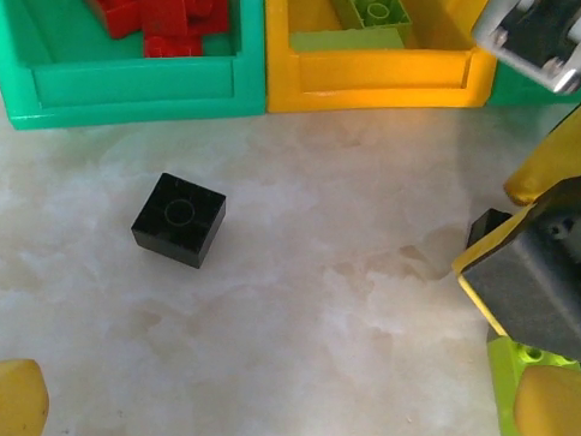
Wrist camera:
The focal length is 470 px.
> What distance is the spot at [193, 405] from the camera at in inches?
Roughly 7.8 inches.
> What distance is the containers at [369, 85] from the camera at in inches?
Roughly 9.5 inches.
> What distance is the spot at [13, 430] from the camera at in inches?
Roughly 3.3 inches.
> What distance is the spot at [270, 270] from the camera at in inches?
Roughly 9.0 inches.
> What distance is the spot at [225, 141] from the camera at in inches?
Roughly 10.2 inches.
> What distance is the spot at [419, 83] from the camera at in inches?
Roughly 9.7 inches.
